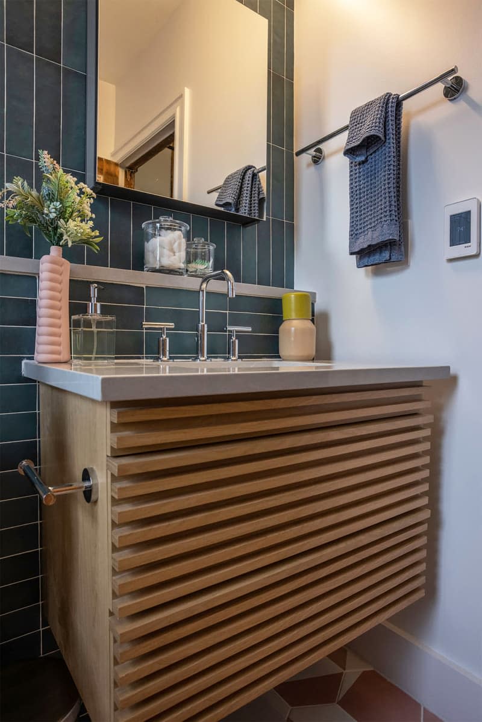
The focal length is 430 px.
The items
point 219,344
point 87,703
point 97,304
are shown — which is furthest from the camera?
point 219,344

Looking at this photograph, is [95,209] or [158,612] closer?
[158,612]

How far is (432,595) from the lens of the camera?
3.96 ft

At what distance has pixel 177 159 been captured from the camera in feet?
4.39

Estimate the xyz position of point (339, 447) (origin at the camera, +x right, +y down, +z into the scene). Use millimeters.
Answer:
(206, 181, 907)

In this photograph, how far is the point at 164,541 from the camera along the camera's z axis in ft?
2.18

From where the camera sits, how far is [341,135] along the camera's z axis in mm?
1486

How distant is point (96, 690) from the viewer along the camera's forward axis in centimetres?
71

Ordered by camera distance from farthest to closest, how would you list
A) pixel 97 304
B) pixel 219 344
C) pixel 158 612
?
pixel 219 344 > pixel 97 304 > pixel 158 612

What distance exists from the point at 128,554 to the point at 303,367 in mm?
662

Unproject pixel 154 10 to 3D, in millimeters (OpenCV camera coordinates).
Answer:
(-253, -1028, 1273)

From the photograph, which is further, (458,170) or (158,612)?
(458,170)

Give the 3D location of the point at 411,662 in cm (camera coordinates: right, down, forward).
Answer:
(48, 85, 123)

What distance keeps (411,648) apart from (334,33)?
199 centimetres

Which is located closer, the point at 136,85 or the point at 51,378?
the point at 51,378

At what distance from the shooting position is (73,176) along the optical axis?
1.21 metres

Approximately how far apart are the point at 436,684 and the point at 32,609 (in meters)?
1.08

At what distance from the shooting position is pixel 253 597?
2.52 feet

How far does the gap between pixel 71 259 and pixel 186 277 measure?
12.9 inches

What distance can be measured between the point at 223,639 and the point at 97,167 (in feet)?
3.81

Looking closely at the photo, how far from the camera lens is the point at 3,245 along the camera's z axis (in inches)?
42.9

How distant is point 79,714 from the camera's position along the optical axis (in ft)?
3.60

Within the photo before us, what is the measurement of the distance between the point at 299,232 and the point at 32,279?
100 cm
